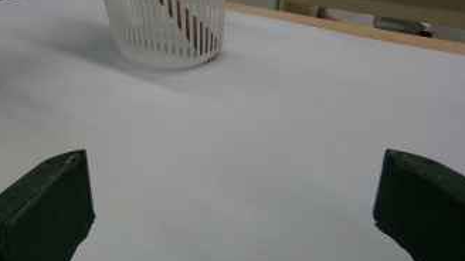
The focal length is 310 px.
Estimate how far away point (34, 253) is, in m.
0.064
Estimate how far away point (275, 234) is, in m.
0.174
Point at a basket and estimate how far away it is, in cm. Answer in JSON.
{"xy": [165, 4], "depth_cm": 27.5}
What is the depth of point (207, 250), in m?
0.167
